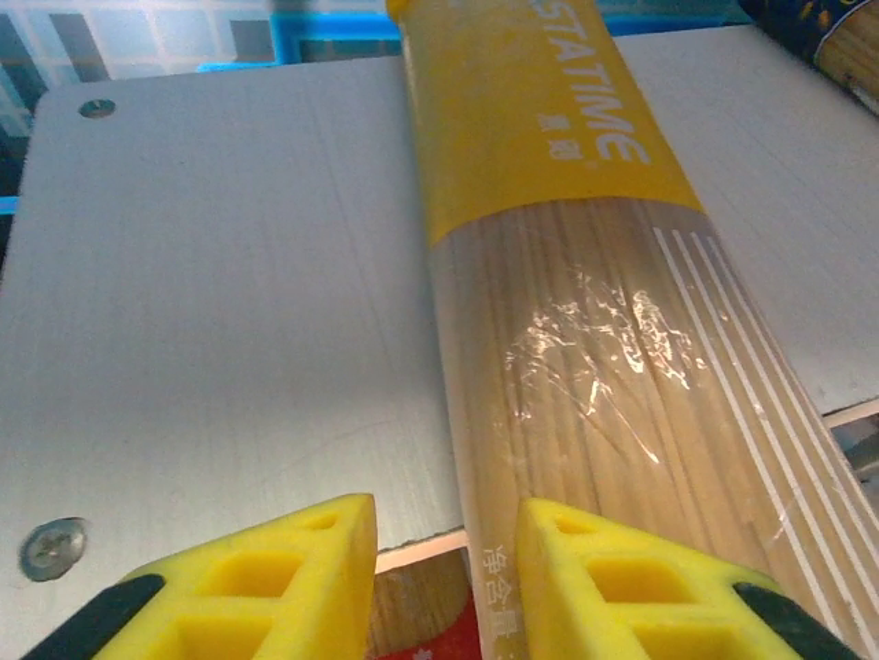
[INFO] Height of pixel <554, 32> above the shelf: 28 mm
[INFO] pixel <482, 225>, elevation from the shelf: 18 mm
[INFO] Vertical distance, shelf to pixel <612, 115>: 27 mm
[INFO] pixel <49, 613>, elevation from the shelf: 0 mm
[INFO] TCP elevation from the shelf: 22 mm
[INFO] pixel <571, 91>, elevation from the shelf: 28 mm
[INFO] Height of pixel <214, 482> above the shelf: 0 mm
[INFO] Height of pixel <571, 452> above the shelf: 16 mm
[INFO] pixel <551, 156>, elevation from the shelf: 26 mm
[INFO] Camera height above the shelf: 118 mm
